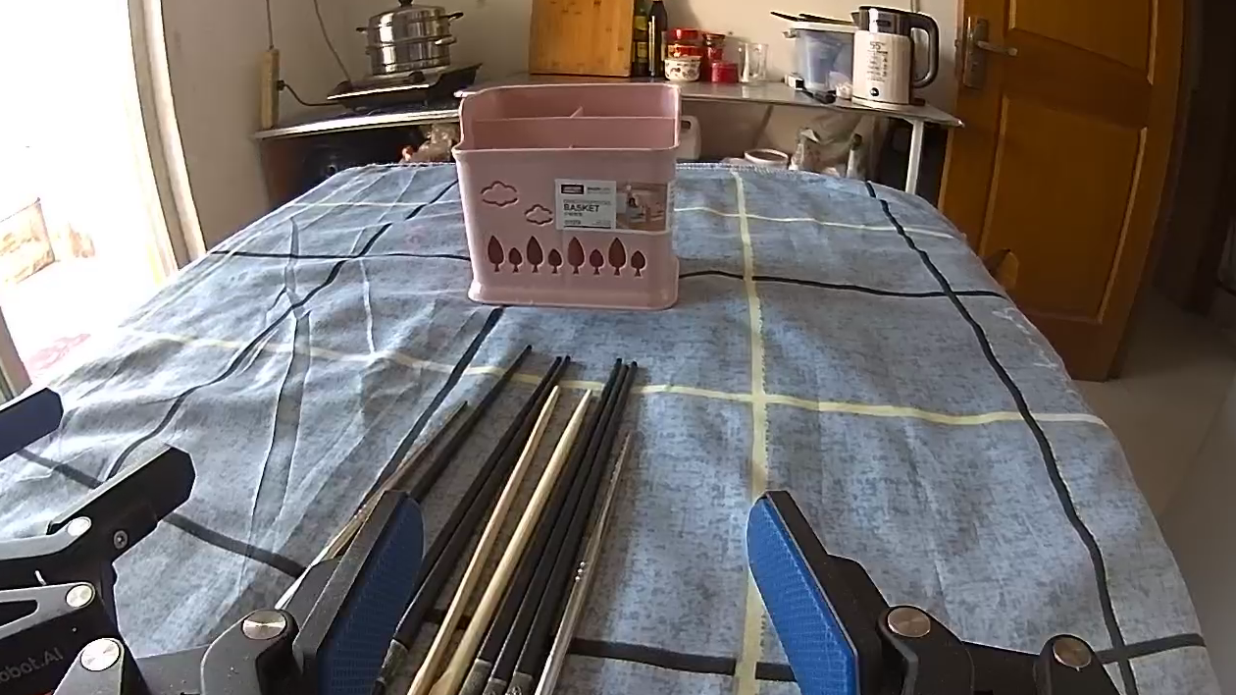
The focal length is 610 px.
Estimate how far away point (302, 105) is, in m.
1.634
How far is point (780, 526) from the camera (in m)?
0.102
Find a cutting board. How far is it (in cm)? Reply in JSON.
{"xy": [582, 7], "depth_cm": 155.6}
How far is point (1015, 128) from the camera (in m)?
1.163
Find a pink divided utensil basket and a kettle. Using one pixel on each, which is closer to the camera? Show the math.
Pink divided utensil basket: at (565, 171), depth: about 37.0 cm
Kettle: at (881, 42), depth: about 109.2 cm
Compare the depths: 37.0 < 109.2
Closer: pink divided utensil basket
